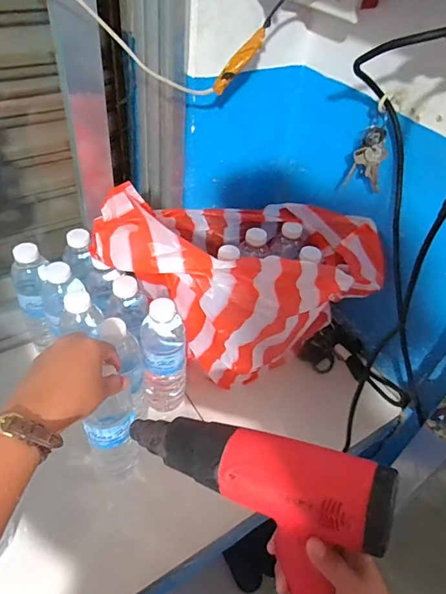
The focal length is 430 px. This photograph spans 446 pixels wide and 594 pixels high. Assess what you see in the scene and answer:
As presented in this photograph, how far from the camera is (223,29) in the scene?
1.814ft

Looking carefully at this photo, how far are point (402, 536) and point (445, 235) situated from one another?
1.31 m

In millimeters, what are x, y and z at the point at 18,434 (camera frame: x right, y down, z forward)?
(-148, 99, 311)

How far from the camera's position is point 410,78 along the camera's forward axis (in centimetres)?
52.5

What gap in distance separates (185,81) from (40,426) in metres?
0.48

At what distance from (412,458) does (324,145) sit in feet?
4.25

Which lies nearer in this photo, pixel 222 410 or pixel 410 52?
pixel 410 52

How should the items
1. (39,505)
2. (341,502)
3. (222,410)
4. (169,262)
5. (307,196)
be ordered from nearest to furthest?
(341,502) < (169,262) < (39,505) < (222,410) < (307,196)

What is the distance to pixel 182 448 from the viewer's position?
431 millimetres

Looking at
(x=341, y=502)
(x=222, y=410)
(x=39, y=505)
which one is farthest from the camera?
(x=222, y=410)

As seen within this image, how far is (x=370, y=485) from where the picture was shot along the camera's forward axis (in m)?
0.35

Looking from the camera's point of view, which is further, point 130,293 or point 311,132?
point 311,132

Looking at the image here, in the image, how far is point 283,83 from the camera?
2.176ft

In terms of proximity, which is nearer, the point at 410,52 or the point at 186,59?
the point at 410,52

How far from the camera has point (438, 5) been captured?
1.664 ft

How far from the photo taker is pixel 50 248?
72.4cm

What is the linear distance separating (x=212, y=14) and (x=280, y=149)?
0.26 meters

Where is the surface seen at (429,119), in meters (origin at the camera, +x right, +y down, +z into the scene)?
(0.251, -0.216, 0.523)

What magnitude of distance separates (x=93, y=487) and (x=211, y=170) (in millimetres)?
504

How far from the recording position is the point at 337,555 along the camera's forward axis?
0.37 metres

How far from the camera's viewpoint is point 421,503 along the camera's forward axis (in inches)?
59.06

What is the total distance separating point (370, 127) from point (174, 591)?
4.327 feet

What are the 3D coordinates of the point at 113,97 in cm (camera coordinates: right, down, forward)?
(-20.8, -37.9, 82.0)
